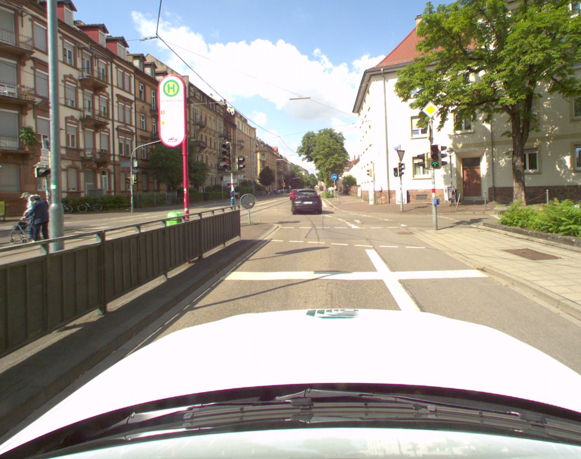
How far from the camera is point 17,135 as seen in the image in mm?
25380

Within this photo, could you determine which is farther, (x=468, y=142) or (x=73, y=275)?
(x=468, y=142)

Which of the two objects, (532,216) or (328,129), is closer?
(532,216)

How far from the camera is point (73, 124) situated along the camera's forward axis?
98.3 feet

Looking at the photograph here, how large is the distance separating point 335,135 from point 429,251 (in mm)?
58053

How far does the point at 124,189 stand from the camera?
3734 cm

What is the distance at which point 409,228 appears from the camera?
11.8 meters

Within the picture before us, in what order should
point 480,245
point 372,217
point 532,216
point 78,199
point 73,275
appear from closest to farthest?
point 73,275 → point 480,245 → point 532,216 → point 372,217 → point 78,199

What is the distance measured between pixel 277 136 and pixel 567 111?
19754mm

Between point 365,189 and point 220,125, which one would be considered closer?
point 365,189

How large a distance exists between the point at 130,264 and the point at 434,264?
5.27m

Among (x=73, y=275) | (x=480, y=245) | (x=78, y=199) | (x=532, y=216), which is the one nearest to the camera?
(x=73, y=275)

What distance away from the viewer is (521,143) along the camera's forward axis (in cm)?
1577

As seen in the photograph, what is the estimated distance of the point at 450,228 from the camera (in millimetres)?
11274

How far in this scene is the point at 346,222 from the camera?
1444cm

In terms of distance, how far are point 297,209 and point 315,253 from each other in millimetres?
10806

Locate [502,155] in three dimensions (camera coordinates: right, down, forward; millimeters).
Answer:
(14084, -4777, 19417)

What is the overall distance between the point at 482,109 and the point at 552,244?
42.2ft

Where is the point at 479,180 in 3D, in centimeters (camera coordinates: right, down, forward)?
(1342, -334, 2114)

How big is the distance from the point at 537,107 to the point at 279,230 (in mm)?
18522

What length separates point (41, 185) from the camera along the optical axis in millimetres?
27575

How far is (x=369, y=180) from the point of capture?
28011 millimetres

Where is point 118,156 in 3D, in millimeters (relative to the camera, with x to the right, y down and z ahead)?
(-17931, -7764, 35813)
